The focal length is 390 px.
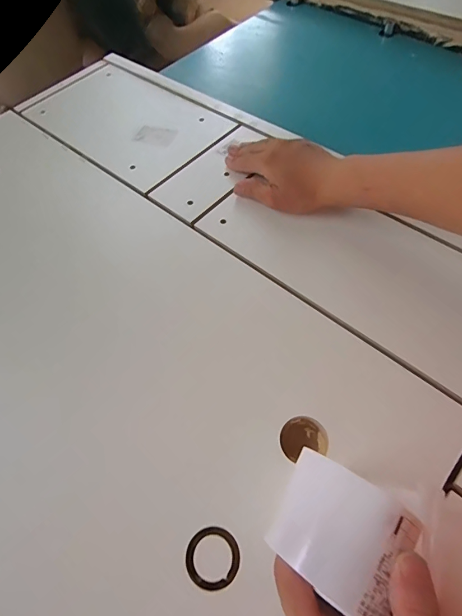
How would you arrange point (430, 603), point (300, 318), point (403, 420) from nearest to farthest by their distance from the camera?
point (430, 603) → point (403, 420) → point (300, 318)

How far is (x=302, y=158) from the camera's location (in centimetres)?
42.5

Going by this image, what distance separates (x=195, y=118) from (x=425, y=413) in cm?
49.5

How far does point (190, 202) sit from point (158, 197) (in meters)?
0.04

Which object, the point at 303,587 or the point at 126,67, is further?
the point at 126,67

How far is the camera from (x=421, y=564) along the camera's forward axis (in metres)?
0.21

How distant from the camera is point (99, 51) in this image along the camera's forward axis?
2.13 m

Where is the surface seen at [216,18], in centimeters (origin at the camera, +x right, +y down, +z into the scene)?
(-7.7, -149.6, 201.0)

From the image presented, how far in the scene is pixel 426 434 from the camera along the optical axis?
1.063ft

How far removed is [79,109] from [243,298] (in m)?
0.44

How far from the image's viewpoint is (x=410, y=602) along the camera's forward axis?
19.5cm

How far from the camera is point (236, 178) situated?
499mm

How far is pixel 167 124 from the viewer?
0.58 m

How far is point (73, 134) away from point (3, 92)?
1.97 metres

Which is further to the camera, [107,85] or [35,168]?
[107,85]

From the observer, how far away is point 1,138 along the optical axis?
58.1 cm

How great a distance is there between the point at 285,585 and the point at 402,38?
0.90 metres

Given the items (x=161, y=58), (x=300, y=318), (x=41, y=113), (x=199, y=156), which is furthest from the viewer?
(x=161, y=58)

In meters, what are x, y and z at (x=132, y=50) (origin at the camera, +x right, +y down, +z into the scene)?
(-0.537, -1.395, 2.108)

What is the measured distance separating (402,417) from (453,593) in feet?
0.40

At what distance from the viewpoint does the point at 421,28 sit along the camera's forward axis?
0.72 m

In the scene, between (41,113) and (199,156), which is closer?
(199,156)

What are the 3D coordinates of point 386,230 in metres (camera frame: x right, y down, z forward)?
(0.172, -0.086, 0.431)
